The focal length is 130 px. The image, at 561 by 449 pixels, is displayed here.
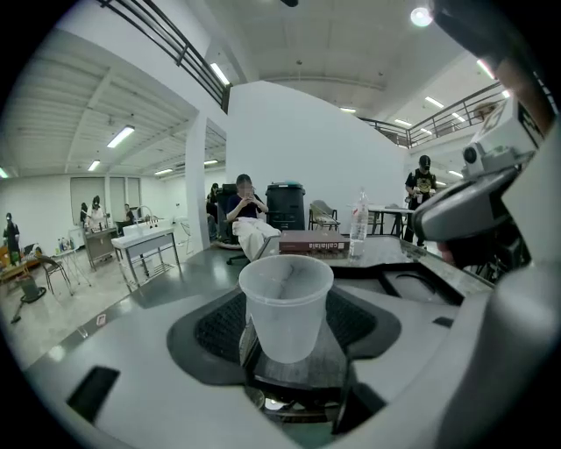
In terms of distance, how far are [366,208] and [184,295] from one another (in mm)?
1552

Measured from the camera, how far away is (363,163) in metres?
2.408

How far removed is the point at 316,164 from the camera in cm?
248.7

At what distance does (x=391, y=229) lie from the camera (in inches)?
100.59

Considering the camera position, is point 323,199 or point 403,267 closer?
point 403,267

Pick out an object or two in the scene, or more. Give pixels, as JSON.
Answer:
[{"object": "clear plastic cup", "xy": [286, 302]}]

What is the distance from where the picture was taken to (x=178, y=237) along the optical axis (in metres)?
3.605

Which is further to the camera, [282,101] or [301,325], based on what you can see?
[282,101]

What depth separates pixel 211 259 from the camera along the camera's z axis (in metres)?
1.729

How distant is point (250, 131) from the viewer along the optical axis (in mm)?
2447

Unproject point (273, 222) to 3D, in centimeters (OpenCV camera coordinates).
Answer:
(-13.3, -1.5, 191.8)

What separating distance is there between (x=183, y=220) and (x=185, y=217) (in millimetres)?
209

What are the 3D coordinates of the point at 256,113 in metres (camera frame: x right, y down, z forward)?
(-0.577, -2.382, 2.351)

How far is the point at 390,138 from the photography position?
3.590m

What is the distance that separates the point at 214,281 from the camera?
49.45 inches

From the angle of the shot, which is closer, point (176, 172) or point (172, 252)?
point (172, 252)

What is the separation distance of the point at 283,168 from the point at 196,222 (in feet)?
6.169

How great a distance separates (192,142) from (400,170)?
4221 millimetres
